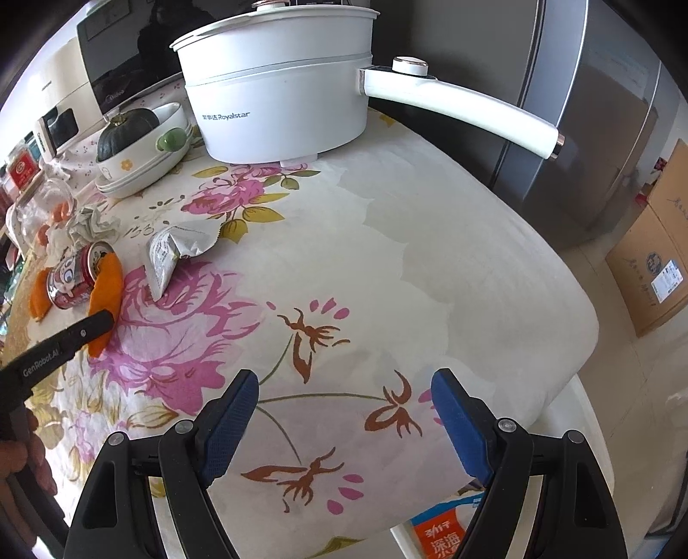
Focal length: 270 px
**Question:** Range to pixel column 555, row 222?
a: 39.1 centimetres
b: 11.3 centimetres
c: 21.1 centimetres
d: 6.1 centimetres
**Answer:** a

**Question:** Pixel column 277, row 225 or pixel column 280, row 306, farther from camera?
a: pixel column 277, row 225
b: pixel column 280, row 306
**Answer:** a

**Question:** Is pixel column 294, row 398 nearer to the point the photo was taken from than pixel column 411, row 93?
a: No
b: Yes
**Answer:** b

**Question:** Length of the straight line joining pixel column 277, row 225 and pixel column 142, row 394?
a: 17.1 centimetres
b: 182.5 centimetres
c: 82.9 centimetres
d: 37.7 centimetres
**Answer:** a

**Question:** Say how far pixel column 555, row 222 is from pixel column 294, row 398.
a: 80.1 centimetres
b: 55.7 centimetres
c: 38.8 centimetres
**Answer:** b

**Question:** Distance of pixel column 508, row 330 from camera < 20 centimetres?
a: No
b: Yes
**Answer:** b

